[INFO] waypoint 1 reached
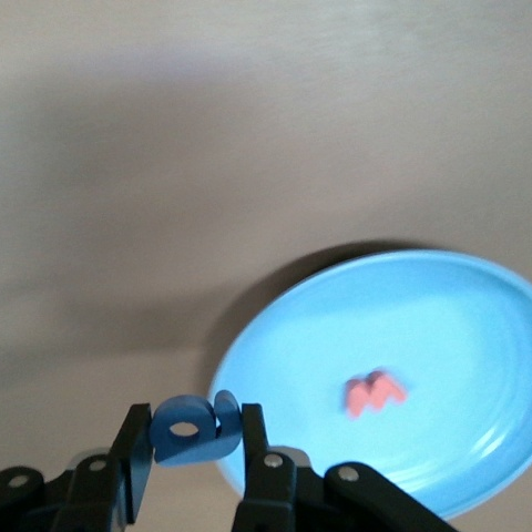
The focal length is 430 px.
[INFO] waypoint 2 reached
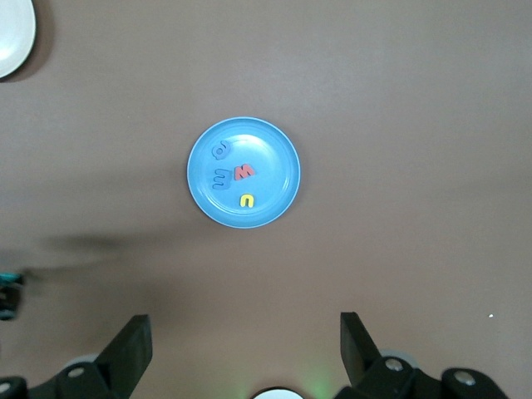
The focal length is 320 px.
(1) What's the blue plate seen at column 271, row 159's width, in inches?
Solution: Approx. 7.8 inches
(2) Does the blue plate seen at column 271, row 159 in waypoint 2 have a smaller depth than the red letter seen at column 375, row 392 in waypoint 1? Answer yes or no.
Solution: No
